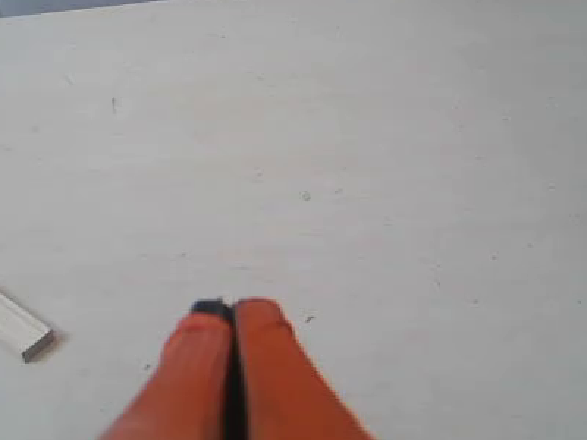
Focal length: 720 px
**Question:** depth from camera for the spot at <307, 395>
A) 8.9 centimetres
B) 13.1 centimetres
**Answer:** A

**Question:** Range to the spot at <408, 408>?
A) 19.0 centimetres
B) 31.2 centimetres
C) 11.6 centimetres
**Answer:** B

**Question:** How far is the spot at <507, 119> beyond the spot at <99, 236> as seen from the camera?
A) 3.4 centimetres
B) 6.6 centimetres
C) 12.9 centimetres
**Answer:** B

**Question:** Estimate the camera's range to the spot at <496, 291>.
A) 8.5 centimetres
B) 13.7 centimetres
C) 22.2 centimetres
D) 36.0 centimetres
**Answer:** D

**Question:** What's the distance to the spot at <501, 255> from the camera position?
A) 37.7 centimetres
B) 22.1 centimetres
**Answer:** A

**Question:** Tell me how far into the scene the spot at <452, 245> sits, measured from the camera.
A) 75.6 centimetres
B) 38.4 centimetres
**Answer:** B

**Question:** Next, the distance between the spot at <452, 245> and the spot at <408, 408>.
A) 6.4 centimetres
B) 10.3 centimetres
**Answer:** B

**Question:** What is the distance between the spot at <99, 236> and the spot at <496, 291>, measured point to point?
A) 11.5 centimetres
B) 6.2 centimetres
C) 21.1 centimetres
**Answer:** C

